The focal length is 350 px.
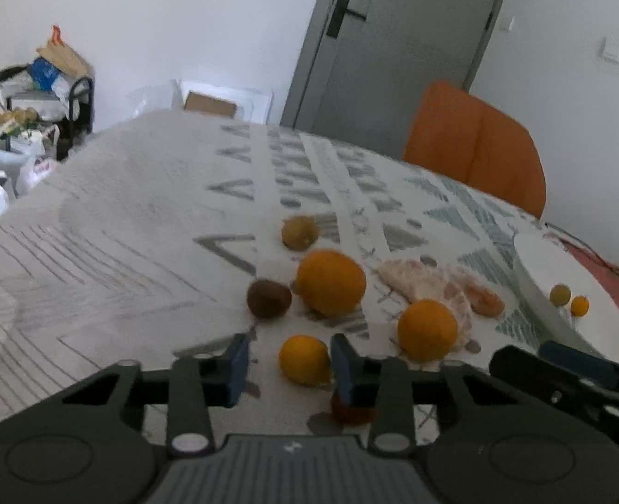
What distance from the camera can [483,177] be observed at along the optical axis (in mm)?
820

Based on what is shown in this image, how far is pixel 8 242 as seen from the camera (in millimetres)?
164

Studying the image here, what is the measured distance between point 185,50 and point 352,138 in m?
0.951

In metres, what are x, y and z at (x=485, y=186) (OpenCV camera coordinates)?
(0.473, -0.176, 0.826)

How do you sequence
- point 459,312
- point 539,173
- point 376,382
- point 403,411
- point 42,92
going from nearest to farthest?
point 403,411 < point 376,382 < point 459,312 < point 539,173 < point 42,92

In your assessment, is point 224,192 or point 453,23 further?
point 453,23

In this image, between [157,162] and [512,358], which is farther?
[157,162]

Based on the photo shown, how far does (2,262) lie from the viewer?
0.151 metres

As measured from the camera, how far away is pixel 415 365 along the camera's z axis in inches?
7.85

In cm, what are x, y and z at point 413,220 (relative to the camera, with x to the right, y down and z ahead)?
(10.8, -3.3, 34.4)

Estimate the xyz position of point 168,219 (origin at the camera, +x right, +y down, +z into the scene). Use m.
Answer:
(-0.102, -0.024, 0.235)

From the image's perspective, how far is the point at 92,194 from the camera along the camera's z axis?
232mm

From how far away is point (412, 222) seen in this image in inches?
13.26

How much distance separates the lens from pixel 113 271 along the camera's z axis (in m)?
0.181

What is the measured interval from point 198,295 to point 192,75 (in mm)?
1604

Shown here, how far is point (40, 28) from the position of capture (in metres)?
1.090

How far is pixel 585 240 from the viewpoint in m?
0.858

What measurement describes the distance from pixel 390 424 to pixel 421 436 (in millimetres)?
119

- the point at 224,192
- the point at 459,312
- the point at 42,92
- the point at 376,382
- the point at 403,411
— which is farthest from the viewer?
the point at 42,92

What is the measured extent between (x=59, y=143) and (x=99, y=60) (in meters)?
0.470

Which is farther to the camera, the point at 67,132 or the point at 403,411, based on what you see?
the point at 67,132

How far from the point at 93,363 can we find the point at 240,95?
1614 mm

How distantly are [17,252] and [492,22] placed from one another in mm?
2038
